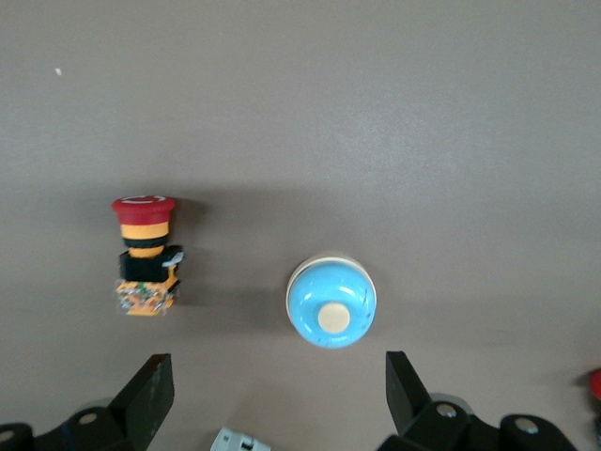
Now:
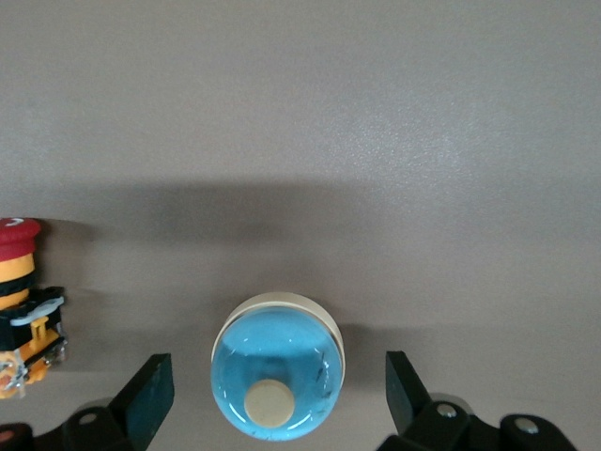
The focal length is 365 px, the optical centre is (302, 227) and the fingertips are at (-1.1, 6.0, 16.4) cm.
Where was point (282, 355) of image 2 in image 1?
[339, 290]
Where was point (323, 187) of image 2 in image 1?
[365, 183]
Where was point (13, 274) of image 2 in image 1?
[158, 234]
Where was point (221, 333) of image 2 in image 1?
[293, 279]
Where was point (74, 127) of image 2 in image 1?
[197, 136]
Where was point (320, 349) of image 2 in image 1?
[364, 288]
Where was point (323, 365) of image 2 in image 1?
[366, 297]
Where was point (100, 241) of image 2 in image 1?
[209, 215]
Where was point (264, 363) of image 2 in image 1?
[330, 293]
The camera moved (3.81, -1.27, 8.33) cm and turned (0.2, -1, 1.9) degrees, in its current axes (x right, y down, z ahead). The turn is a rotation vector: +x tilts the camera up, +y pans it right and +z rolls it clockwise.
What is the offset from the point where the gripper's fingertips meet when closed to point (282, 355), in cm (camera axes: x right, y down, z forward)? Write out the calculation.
Same point in image 1: (339, 290)
Lens distortion: small
Without the rotation = (339, 290) rotated by (-0.2, 1, -1.9) degrees = (348, 290)
Disparity in x = 348 - 282 = 66 px
Pixels from centre = 348 - 302 = 46 px
Depth = (focal length * move right - pixels from centre * move ahead) / disparity = (365 * 3.81 - 46 * 8.33) / 66 = (1390.65 - 383.18) / 66 = 1007.47 / 66 = 15.3 cm
Right of the camera = (x - centre x) * depth / focal length = (282 - 302) * 15.3 / 365 = -0.8 cm
Down from the camera = (y - centre y) * depth / focal length = (355 - 227) * 15.3 / 365 = 5.4 cm
Offset = (right, down, depth) - fingertips = (-0.8, 5.4, 15.3) - (-1.1, 6.0, 16.4) = (0.3, -0.6, -1.1) cm
Between the fingers? yes
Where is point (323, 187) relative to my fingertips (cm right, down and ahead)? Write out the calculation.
Same point in image 1: (365, 183)
Lens distortion: small
Without the rotation = (365, 183) rotated by (-0.2, 1, -1.9) degrees = (370, 182)
Disparity in x = 370 - 323 = 47 px
Pixels from centre = 370 - 302 = 68 px
Depth = (focal length * move right - pixels from centre * move ahead) / disparity = (365 * 3.81 - 68 * 8.33) / 47 = (1390.65 - 566.44) / 47 = 824.21 / 47 = 17.5 cm
Right of the camera = (x - centre x) * depth / focal length = (323 - 302) * 17.5 / 365 = 1.0 cm
Down from the camera = (y - centre y) * depth / focal length = (187 - 227) * 17.5 / 365 = -1.9 cm
Offset = (right, down, depth) - fingertips = (1.0, -1.9, 17.5) - (-1.1, 6.0, 16.4) = (2.1, -7.9, 1.1) cm
Between the fingers? no
